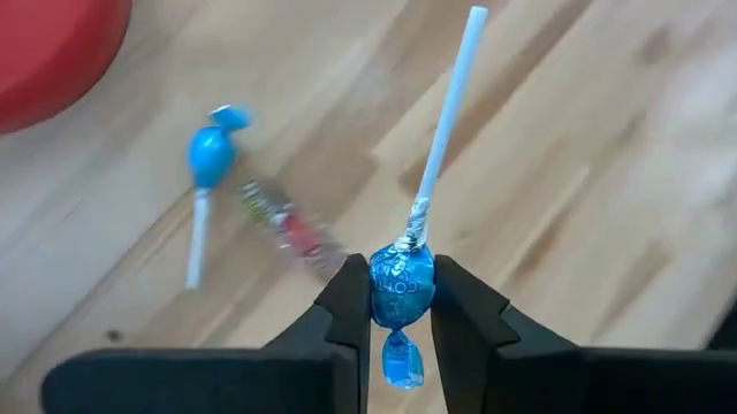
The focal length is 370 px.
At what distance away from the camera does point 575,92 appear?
0.258 metres

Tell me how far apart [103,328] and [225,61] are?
0.142 metres

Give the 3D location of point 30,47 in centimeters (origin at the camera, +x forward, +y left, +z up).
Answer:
(13.9, 12.8, 6.1)

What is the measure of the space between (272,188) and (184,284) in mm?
65

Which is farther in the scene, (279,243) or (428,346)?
(428,346)

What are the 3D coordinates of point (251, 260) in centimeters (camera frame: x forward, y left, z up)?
(19.7, 6.3, -2.7)

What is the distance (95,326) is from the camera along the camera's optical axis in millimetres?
176

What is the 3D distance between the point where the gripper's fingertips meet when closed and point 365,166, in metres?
0.113

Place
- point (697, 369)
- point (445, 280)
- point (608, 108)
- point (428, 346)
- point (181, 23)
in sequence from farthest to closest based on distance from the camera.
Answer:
point (608, 108) → point (428, 346) → point (181, 23) → point (445, 280) → point (697, 369)

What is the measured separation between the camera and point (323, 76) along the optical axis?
0.650ft

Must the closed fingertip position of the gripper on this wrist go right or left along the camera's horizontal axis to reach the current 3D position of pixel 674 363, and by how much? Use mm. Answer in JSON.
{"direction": "right", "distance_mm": 19}

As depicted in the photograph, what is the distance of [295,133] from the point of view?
19.7cm

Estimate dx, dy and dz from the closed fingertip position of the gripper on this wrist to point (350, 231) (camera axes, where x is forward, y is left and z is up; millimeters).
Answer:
(105, 22, 7)

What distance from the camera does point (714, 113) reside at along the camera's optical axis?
31.2cm

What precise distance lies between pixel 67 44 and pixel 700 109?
423 mm

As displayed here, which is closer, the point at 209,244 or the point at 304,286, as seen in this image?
the point at 209,244

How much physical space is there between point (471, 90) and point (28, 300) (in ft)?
0.829

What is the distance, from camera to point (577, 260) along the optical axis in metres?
0.279

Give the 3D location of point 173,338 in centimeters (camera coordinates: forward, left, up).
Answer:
(18.8, 10.1, -6.5)

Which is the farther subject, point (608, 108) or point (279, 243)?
point (608, 108)

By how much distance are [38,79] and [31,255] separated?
78 millimetres

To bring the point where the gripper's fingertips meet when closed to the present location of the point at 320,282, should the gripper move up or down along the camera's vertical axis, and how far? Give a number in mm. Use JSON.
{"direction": "down", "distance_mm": 22}

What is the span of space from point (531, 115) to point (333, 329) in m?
0.232

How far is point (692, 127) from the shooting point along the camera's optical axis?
0.305m

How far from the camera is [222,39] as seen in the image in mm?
179

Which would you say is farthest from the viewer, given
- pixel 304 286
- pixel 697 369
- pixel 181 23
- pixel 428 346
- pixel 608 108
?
pixel 608 108

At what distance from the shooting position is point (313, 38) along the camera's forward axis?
19.4 centimetres
